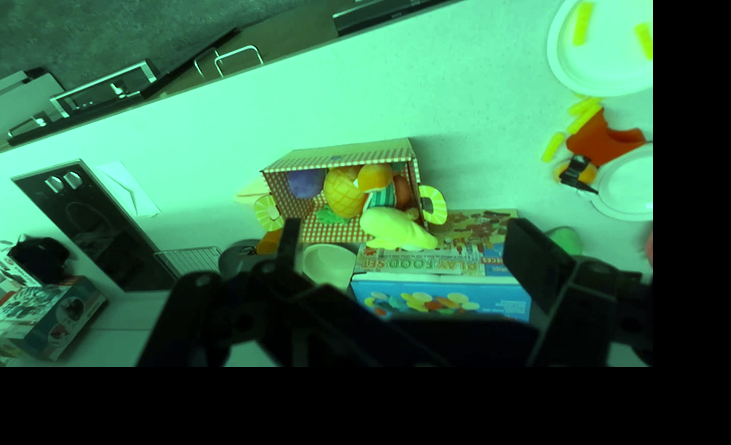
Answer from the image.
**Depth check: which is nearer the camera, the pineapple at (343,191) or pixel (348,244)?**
The pineapple at (343,191)

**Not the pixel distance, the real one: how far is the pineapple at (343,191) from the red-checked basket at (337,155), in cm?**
6.5 cm

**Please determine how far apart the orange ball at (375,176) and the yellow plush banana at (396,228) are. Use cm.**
9.1 cm

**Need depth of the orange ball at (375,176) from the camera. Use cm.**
59.4 cm

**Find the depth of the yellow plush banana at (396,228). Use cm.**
60.4 cm

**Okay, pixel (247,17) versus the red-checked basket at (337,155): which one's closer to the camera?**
The red-checked basket at (337,155)

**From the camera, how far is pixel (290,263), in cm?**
12.3 cm

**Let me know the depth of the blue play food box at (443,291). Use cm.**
62.6 cm

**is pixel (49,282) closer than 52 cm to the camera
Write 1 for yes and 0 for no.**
0

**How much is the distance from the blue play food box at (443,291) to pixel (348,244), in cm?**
27.6 cm

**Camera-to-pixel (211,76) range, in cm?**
75.6 cm

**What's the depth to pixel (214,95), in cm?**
70.7 cm

